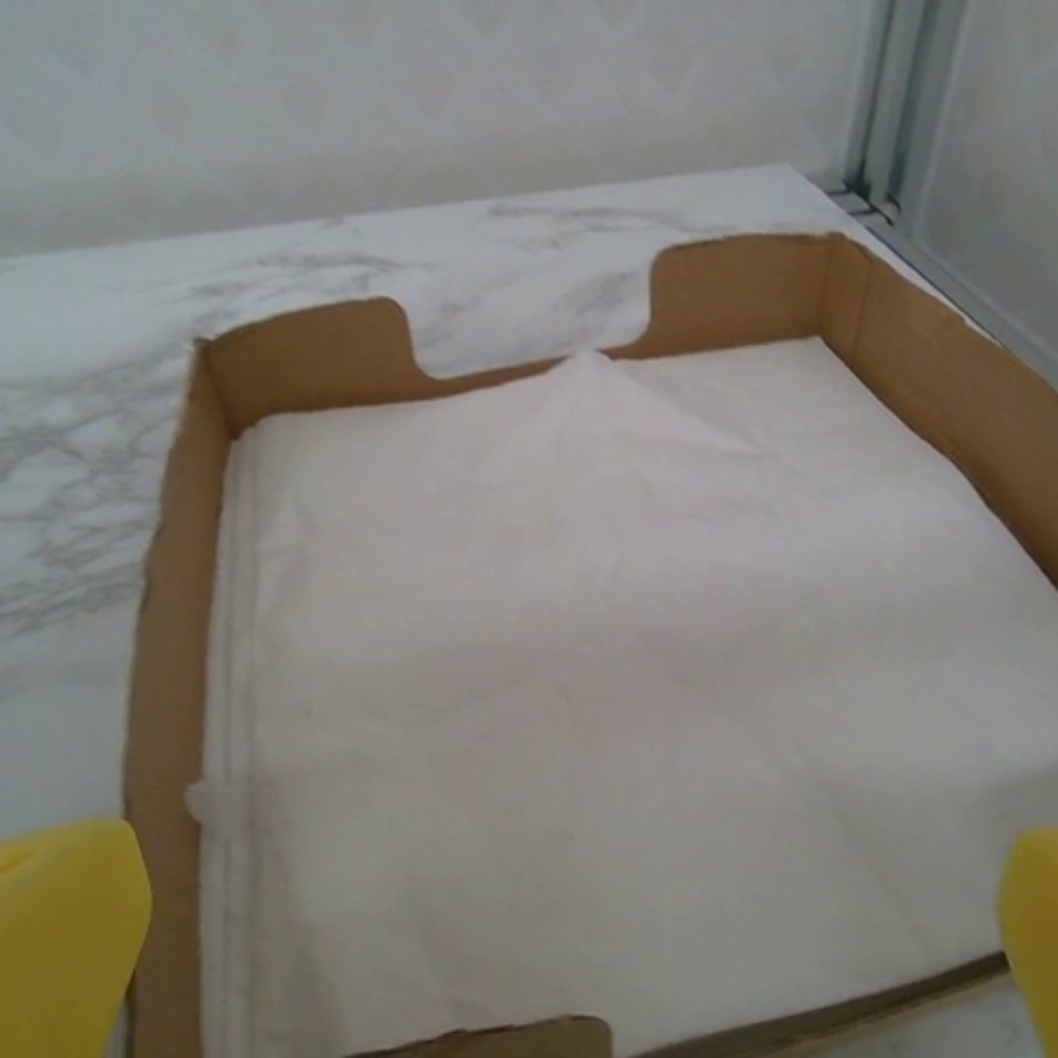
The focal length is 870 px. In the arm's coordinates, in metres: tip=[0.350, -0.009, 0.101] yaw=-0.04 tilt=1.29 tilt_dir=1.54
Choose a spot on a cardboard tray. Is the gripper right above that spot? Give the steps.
Cardboard tray: pixel (169, 638)
Spot straight below the gripper: (585, 1018)
Offset right in the picture ~ -0.085 m
Offset up in the picture ~ 0.074 m
Picture right, in the arm's axes = (cos(yaw), sin(yaw)) = (cos(-0.04), sin(-0.04)) = (0.999, -0.040)
Picture up, in the arm's axes = (-sin(yaw), cos(yaw)) = (0.040, 0.999)
Move = offset right * picture right + offset up * picture up = -0.085 * (0.999, -0.040) + 0.074 * (0.040, 0.999) = (-0.082, 0.077) m
Goal = tip + move = (0.350, -0.009) + (-0.082, 0.077) = (0.268, 0.068) m
Length of the move = sqrt((-0.082)**2 + 0.077**2) = 0.112 m
Lined up (within 0.02 m)? 0.112 >= 0.02, so no
